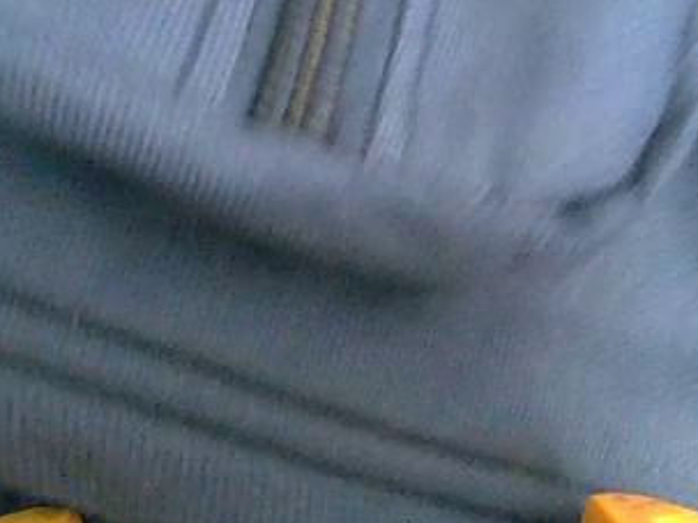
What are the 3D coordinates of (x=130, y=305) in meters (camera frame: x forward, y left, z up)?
(0.087, 0.021, -0.004)

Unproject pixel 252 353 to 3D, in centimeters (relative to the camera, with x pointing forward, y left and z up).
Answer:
(9.0, 1.0, -0.9)

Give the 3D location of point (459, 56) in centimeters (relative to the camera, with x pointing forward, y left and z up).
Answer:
(9.4, -1.2, 2.2)

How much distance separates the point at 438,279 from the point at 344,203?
14 mm

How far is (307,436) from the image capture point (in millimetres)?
91

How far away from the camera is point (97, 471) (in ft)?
0.284

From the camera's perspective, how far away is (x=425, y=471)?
0.093 m

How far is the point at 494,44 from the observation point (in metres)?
0.096

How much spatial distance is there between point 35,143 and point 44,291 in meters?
0.014

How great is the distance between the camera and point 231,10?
0.286 ft

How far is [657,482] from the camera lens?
101 mm

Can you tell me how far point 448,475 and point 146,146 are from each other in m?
0.045

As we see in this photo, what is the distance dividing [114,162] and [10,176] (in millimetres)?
11

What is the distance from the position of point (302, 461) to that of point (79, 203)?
34 mm

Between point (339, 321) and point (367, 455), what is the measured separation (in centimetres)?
1.4

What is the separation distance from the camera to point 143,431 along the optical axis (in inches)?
3.41

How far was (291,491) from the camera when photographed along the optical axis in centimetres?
9.1

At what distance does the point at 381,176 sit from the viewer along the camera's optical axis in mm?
88
